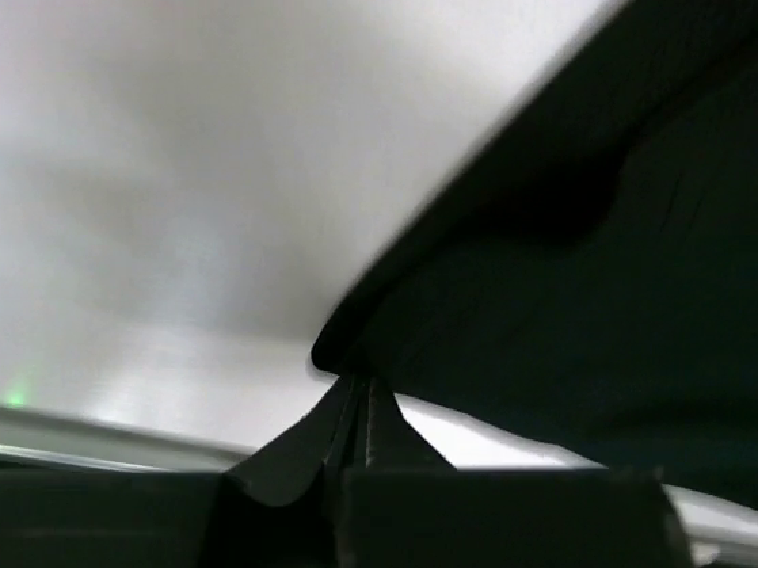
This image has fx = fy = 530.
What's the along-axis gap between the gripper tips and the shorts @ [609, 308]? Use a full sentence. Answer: Counting only the direction the gripper points, the shorts @ [609, 308] is ahead of the jaw tips by 17 mm.
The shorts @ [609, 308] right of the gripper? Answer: Yes
